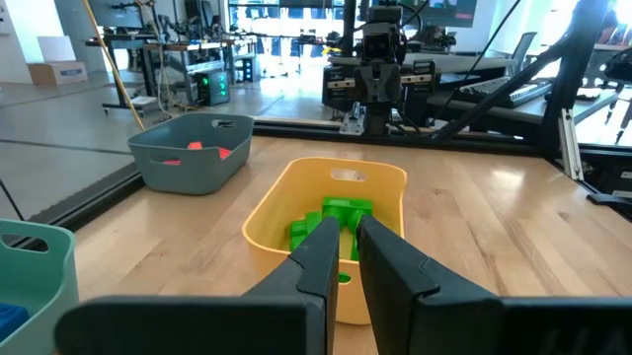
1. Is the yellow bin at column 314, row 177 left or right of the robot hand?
left
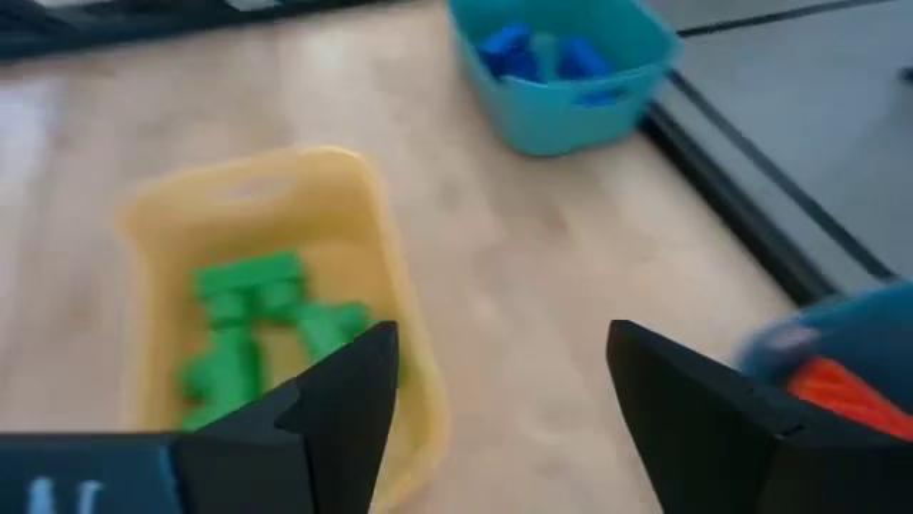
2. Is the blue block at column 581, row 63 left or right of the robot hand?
right
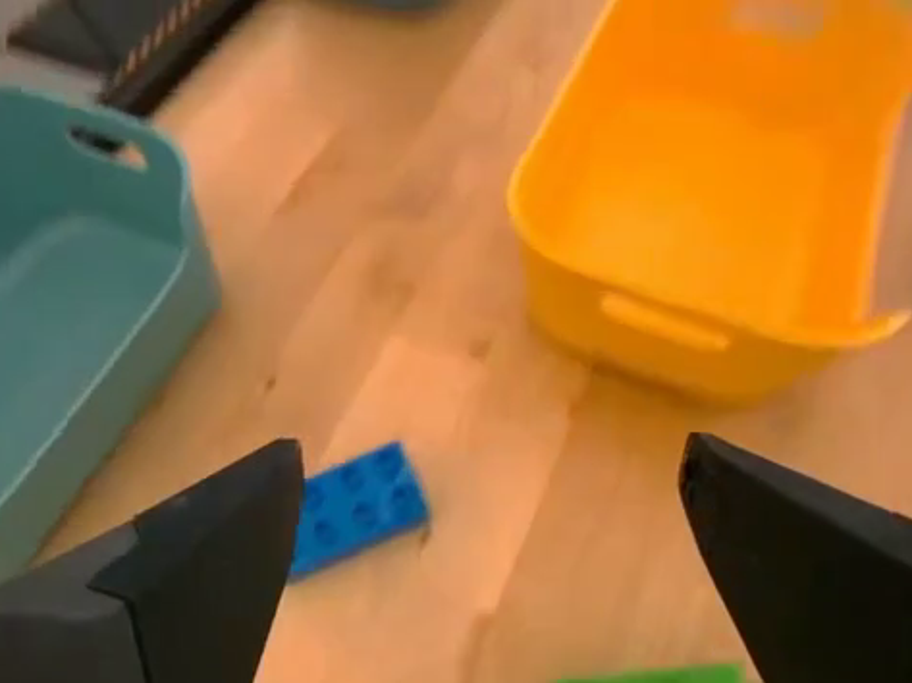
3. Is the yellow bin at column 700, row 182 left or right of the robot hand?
right
